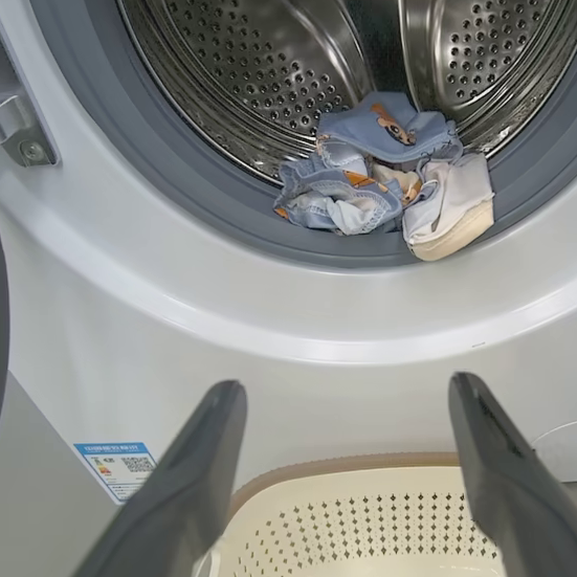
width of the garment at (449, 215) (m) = 0.052
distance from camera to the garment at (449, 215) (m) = 0.293
